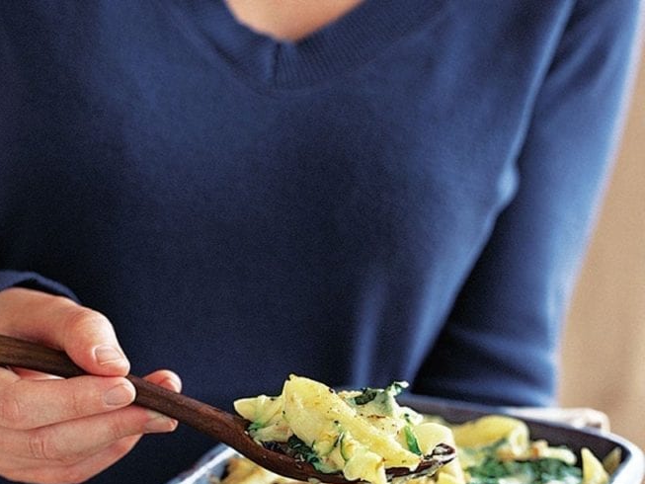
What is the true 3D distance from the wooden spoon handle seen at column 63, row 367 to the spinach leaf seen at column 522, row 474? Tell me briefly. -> Around 27.7 centimetres, point to point.
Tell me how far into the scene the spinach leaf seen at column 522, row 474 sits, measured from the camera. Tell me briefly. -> Roughly 101.0 centimetres from the viewpoint.
